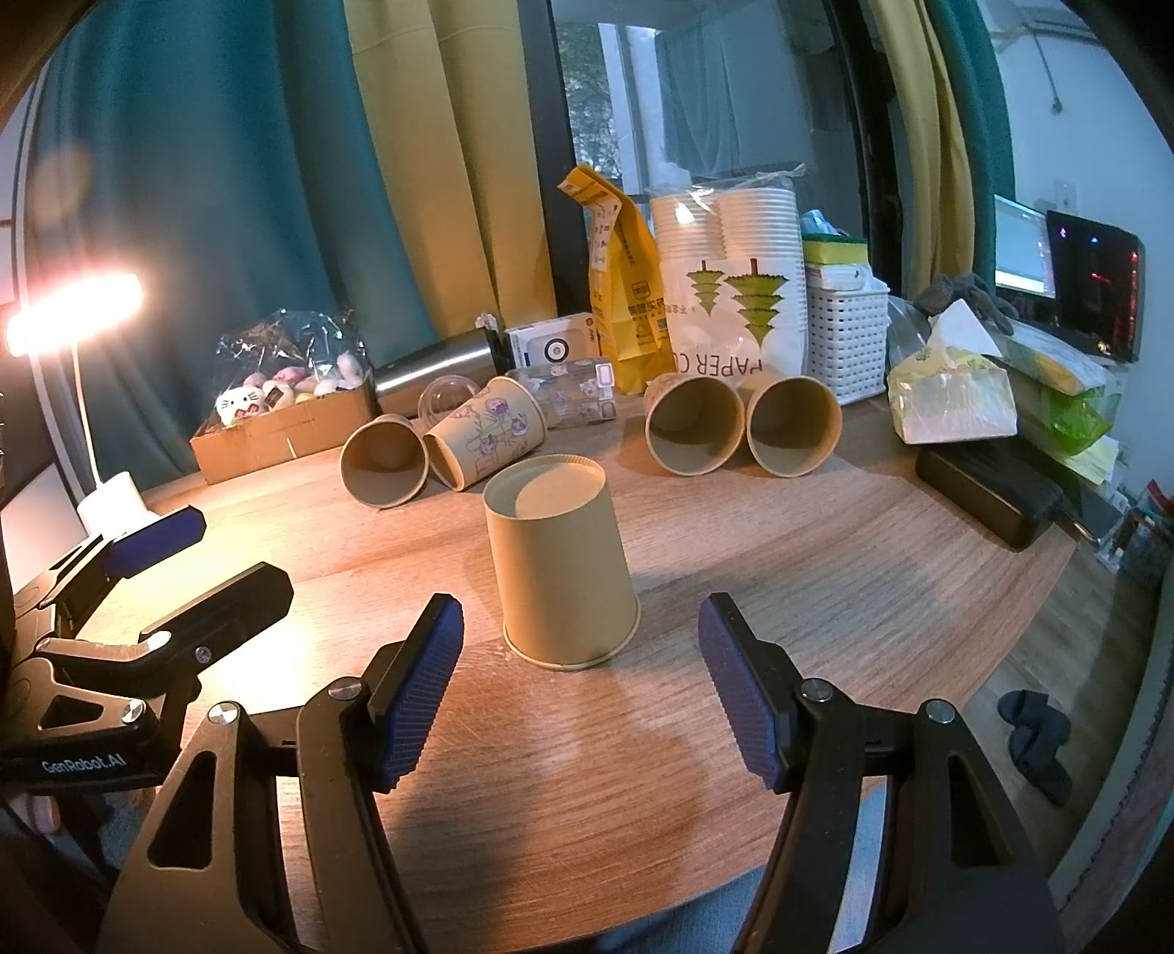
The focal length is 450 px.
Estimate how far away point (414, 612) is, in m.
0.235
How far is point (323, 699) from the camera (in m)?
0.069
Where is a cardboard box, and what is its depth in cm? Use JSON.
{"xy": [315, 425], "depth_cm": 46.4}
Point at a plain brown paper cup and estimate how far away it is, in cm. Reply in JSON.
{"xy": [564, 581], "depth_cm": 17.5}
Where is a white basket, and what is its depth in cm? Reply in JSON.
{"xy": [845, 323], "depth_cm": 33.9}
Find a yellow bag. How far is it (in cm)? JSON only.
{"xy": [625, 266], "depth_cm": 44.8}
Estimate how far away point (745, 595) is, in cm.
21.3
